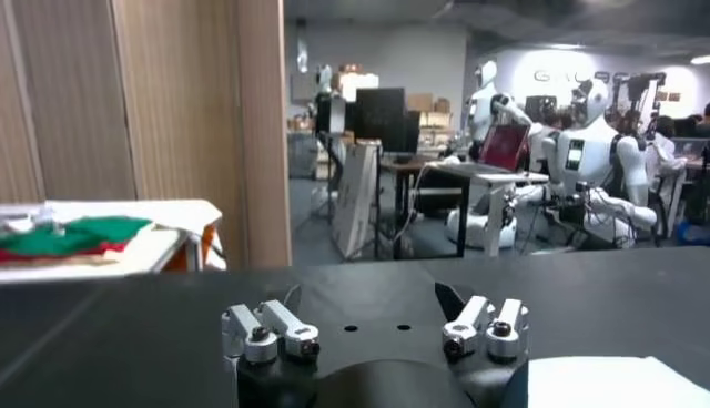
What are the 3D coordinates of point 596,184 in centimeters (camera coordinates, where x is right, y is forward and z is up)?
(123.8, 186.8, 10.7)

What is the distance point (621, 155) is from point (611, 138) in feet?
0.43

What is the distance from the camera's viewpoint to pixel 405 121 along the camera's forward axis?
7.598 ft

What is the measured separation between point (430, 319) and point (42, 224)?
0.85m

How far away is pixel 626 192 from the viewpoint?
1.73 meters

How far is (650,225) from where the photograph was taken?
1652 mm

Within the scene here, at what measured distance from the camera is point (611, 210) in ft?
5.28

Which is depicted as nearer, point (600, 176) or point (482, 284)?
point (482, 284)

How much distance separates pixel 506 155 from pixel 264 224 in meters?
1.26

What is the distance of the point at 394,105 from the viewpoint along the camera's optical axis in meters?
2.31

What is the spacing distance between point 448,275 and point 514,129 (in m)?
1.50

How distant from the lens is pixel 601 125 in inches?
73.62

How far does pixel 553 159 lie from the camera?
206.0 centimetres

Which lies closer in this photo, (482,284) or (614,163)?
(482,284)

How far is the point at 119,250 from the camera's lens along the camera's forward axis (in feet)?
2.37

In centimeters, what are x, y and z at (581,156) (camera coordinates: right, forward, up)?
(118.2, 189.9, 25.4)
